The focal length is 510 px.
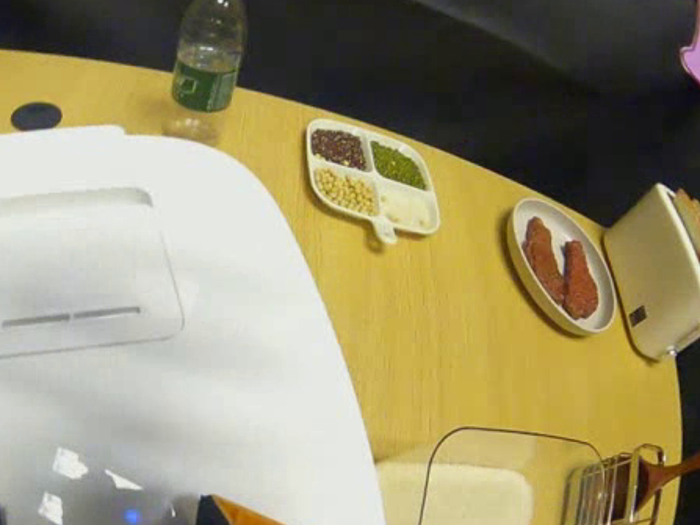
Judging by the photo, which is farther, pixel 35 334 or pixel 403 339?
pixel 403 339

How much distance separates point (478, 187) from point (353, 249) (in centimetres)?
25.1

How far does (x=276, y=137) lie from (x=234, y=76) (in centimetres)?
10.5

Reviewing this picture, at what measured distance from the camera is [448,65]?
0.66 meters

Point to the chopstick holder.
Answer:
(609,497)

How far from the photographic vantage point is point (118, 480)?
0.392ft

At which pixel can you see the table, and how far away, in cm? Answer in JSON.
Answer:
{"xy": [456, 339], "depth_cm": 43.0}

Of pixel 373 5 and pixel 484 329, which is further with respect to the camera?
pixel 373 5

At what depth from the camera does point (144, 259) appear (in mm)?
163

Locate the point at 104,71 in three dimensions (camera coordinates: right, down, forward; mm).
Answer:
(-246, -251, 474)

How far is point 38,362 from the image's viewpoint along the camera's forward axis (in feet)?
0.42

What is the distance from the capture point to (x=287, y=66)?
0.62 meters

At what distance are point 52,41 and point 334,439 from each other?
24.80 inches

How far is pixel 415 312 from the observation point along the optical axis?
0.42m

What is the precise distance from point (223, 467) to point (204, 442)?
0.035ft

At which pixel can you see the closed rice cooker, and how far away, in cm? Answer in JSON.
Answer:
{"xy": [64, 353], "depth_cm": 13.3}

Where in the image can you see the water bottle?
(210, 41)

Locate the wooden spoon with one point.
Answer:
[688, 466]

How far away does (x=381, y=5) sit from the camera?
0.57 metres

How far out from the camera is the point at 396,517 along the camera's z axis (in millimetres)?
289

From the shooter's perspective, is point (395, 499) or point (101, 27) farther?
point (101, 27)

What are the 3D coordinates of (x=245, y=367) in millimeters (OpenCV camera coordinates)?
(-33, 38, 156)
